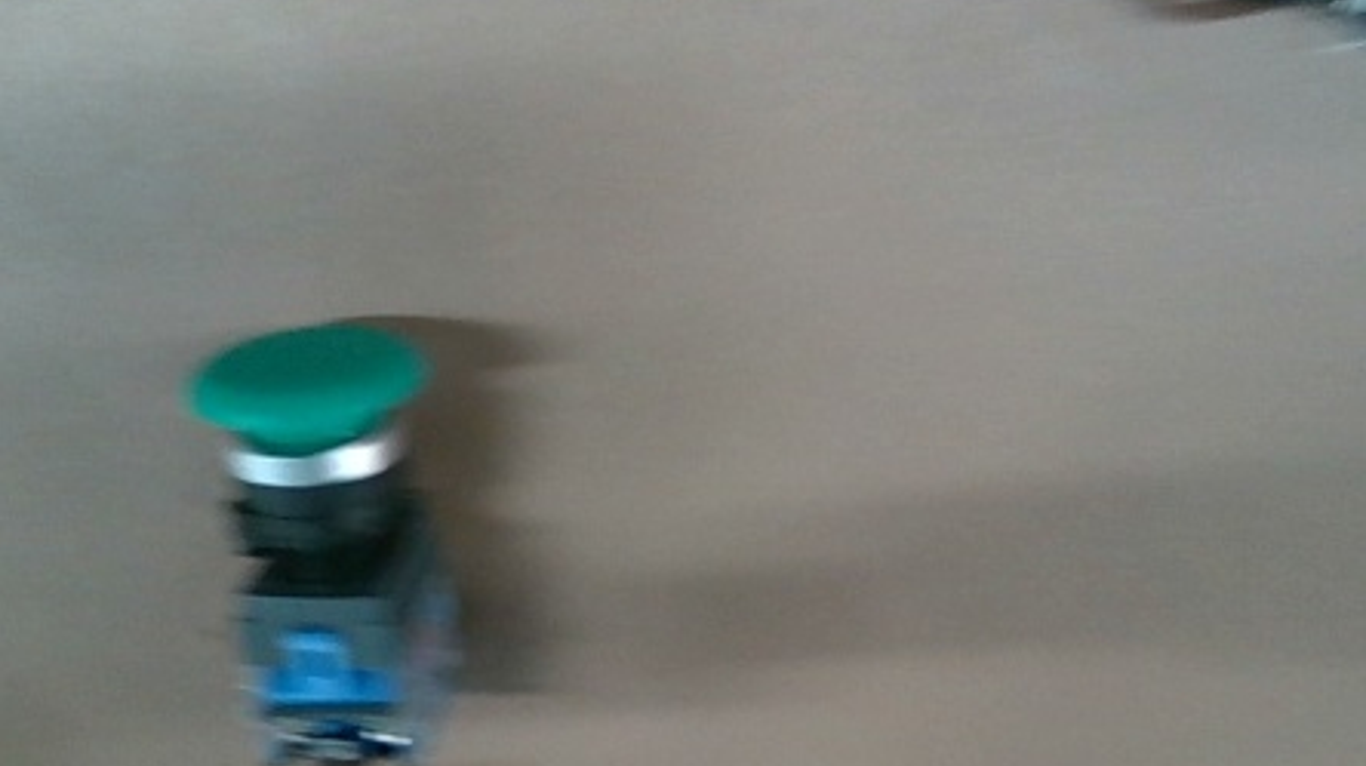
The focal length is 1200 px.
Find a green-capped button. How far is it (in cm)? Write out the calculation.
Position in the image: (303, 392)
Edge pixels: (196, 412), (425, 367)
Span in the image = √((425 − 196)² + (412 − 367)²) = 233 px
True span ≈ 3.9 cm
Depth = focal length × true span ÷ span in the image = 1200 × 3.9 ÷ 233 = 20.1 cm
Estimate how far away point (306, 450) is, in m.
0.199
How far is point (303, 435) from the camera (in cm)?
19.7
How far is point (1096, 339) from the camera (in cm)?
21.3
